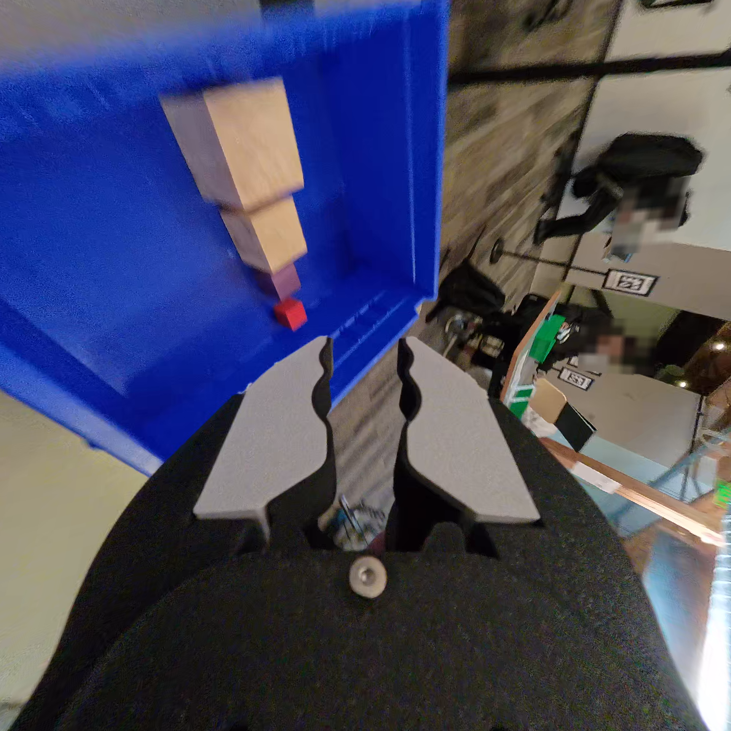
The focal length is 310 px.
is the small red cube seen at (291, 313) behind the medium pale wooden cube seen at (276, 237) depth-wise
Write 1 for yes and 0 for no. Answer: 1
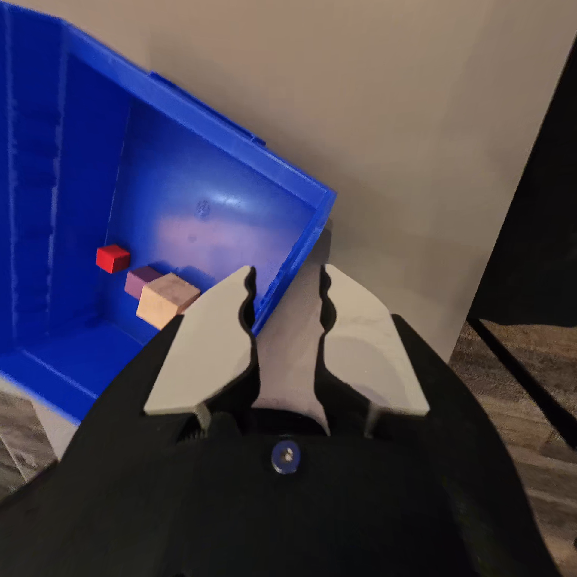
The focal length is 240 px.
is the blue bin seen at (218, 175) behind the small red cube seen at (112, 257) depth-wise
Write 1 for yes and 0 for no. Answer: 0
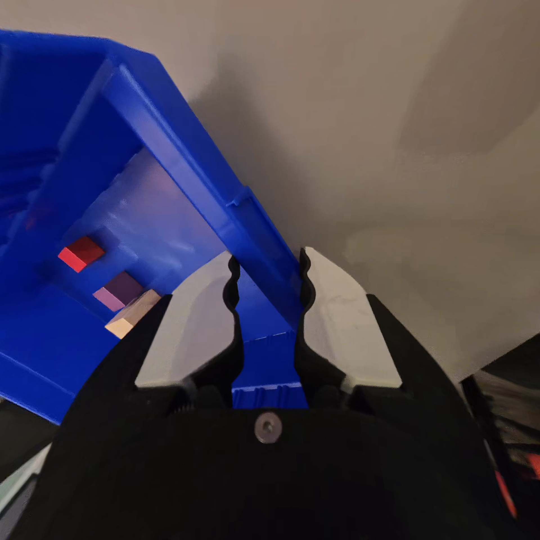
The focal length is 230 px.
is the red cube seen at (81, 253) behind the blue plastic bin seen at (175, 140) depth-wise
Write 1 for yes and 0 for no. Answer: 1
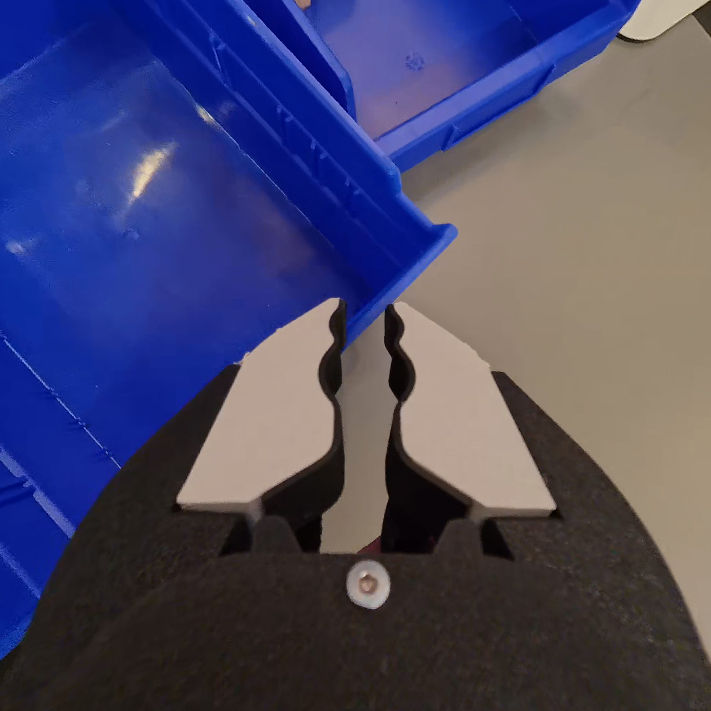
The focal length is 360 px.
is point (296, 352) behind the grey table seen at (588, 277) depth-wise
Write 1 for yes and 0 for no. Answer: 0
